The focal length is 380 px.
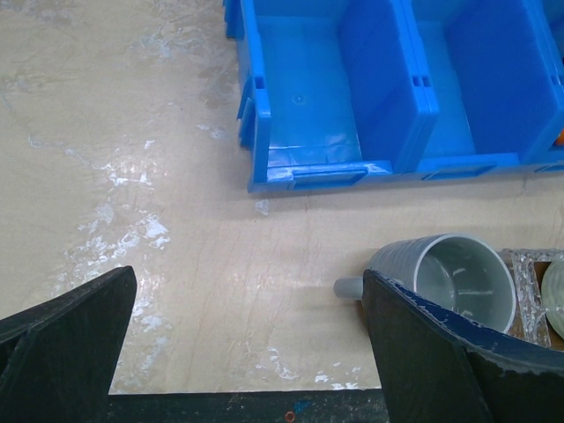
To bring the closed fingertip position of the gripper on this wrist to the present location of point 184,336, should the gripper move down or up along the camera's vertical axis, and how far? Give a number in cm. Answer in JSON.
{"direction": "down", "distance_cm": 9.1}

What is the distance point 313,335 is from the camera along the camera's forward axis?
378mm

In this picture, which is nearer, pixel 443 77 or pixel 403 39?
pixel 403 39

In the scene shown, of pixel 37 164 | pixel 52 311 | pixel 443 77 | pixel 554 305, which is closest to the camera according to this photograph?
pixel 52 311

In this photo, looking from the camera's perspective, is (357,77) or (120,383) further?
(357,77)

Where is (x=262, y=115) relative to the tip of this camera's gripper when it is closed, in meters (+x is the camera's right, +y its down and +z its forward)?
(-0.002, -0.101, 0.151)

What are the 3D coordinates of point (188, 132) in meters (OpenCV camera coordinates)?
(-0.100, -0.083, 0.400)

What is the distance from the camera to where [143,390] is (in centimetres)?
33.1

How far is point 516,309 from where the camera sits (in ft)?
1.038

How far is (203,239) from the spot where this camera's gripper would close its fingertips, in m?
0.237

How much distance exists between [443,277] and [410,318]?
0.312 metres

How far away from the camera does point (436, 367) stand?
8.5 cm

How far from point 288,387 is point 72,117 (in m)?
0.342

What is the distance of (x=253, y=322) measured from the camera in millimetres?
368

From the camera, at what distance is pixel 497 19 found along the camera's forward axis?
0.429 m

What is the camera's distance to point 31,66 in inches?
14.91

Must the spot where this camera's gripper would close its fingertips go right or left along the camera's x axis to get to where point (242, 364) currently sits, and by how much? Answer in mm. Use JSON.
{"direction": "left", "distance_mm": 24}

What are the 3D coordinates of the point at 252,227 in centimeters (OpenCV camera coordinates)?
(-3.1, 1.7, 39.0)

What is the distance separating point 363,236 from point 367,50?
7.79 inches

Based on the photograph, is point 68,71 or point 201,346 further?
point 68,71

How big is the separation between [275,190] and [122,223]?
0.152m

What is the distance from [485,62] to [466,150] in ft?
0.336

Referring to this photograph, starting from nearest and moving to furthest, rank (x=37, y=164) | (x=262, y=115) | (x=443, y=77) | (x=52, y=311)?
(x=52, y=311) → (x=262, y=115) → (x=37, y=164) → (x=443, y=77)

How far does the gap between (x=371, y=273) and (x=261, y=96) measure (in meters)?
0.206

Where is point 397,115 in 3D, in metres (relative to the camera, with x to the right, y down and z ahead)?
(0.108, -0.091, 0.364)

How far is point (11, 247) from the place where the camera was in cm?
33.4

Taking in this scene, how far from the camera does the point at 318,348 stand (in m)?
0.376
